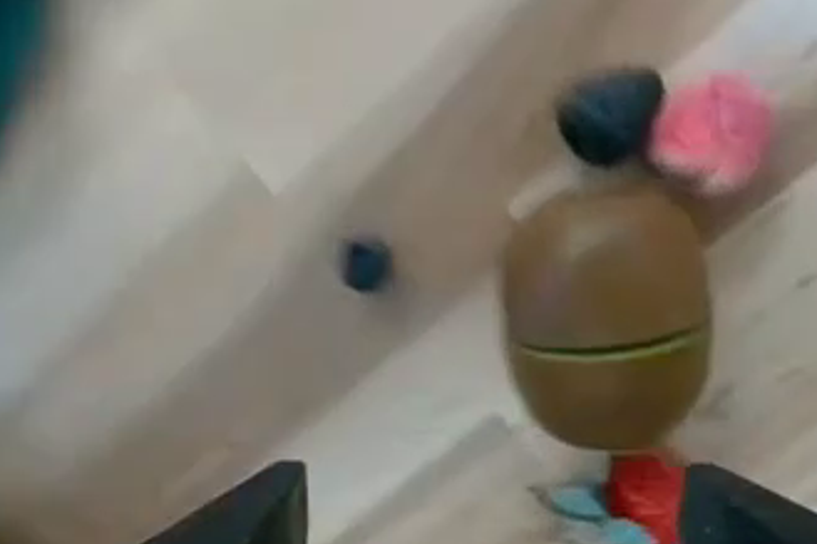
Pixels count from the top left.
Give me the width of the smooth brown egg-shaped toy kiwi, please. Use cm. Digits only.
Answer: 5
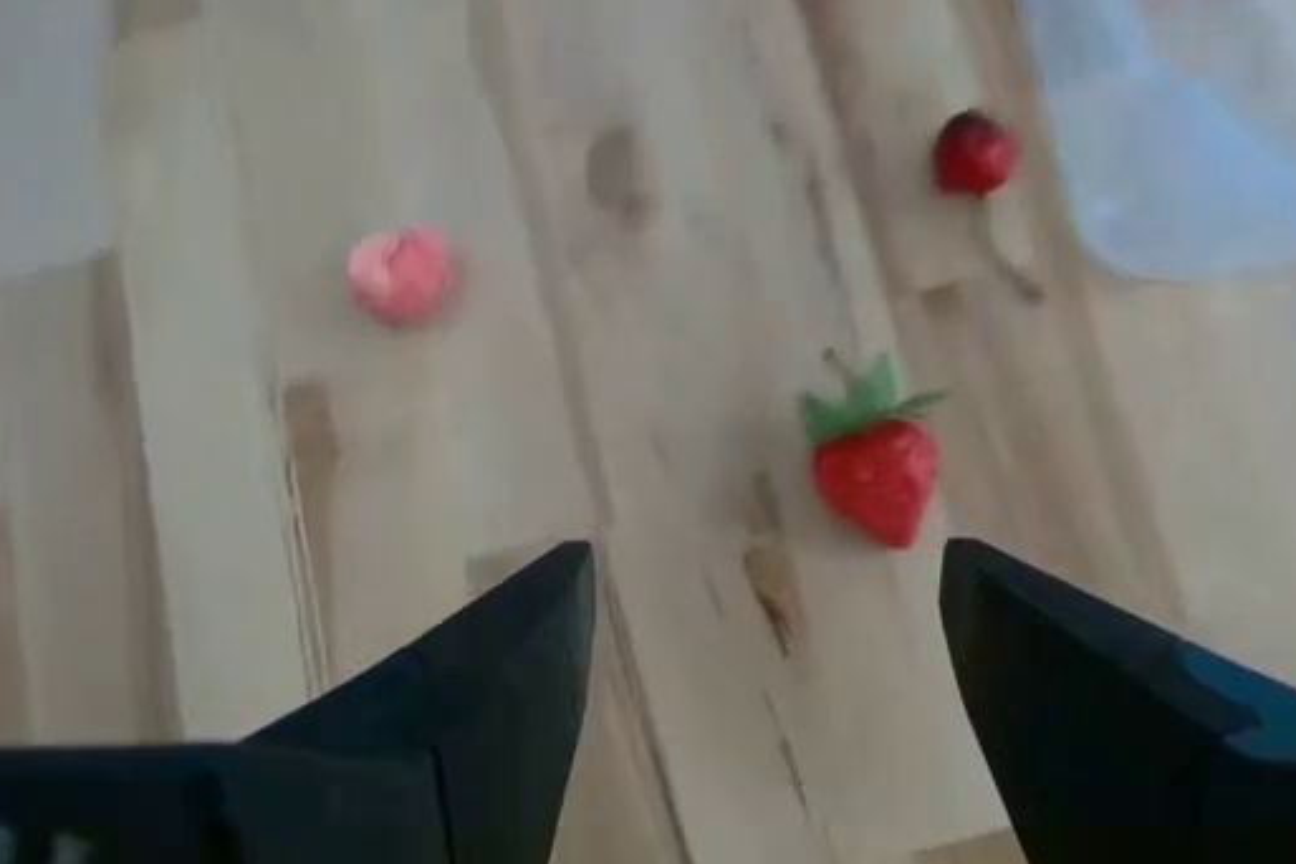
Give me the width of the red cherry near (978, 150), please. Use cm. Digits only.
Answer: 2
